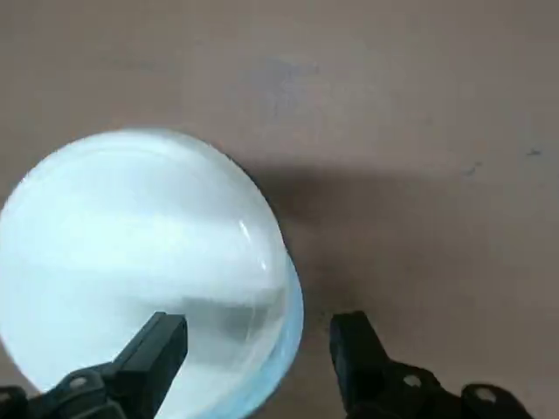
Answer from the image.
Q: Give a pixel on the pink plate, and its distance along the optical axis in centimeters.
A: I can't see the pink plate here.
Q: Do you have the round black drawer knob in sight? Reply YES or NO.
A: NO
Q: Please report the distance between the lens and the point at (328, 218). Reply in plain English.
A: The distance between the lens and the point at (328, 218) is 21.0cm.
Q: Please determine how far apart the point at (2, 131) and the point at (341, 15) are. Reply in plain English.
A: Measured in 3D, the distance from the point at (2, 131) to the point at (341, 15) is 21.8cm.
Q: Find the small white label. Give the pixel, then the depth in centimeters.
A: I'd need a view that shows the small white label, and this one doesn't.
